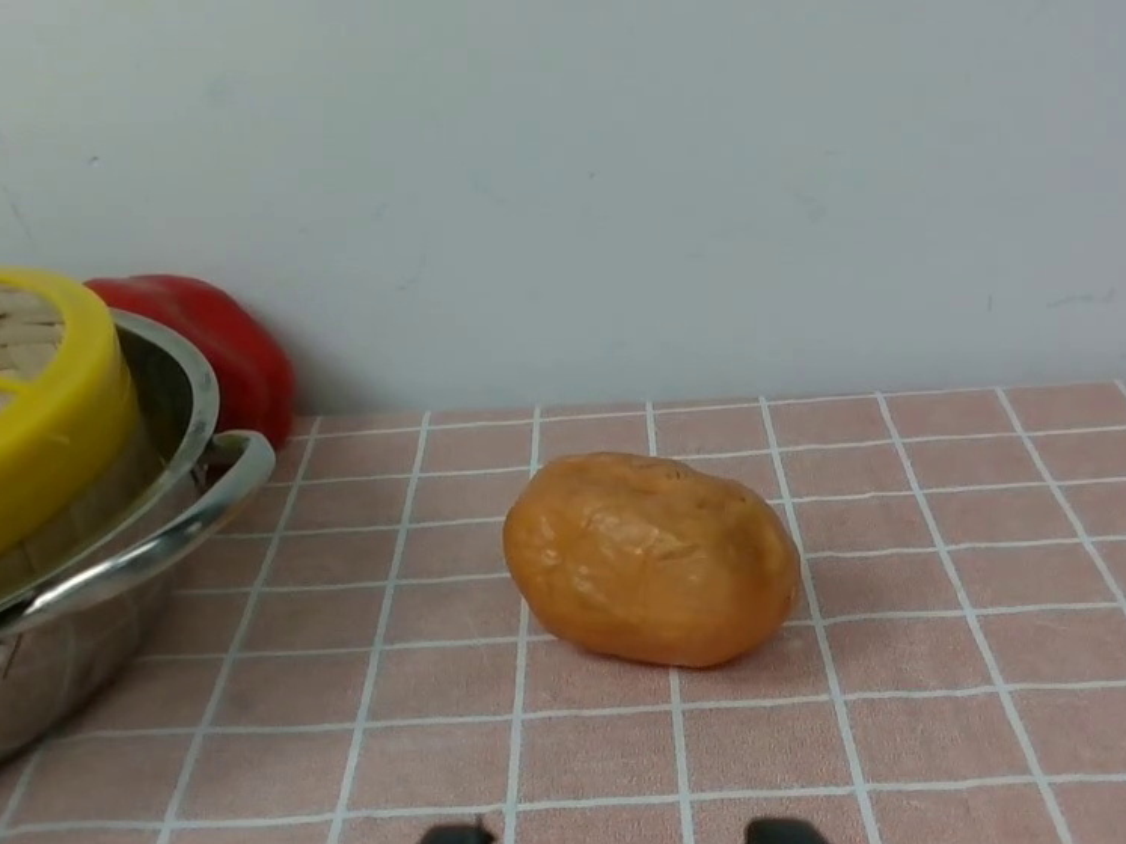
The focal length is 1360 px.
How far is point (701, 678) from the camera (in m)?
0.411
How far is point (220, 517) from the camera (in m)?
0.385
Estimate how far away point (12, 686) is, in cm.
38.7
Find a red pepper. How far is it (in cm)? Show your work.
Position in the image: (174, 299)
Opposite edges: (146, 276), (290, 429)
Apparent size = √((290 - 146)² + (429 - 276)²) = 210 px
Real size ≈ 8.1 cm
Distance = focal length · real size / apparent size = 1360 · 8.1 / 210 = 52.5 cm
